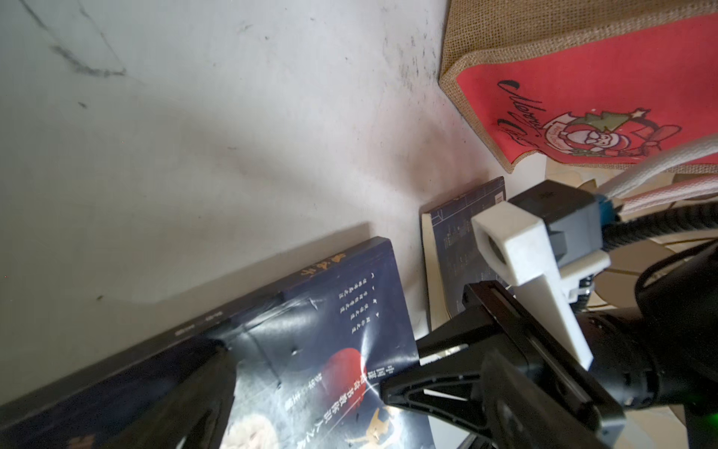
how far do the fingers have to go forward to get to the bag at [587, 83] 15.3 centimeters.
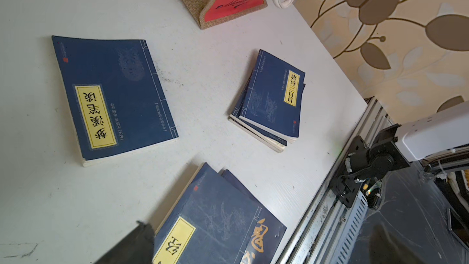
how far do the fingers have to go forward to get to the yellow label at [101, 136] 19.4 centimeters.
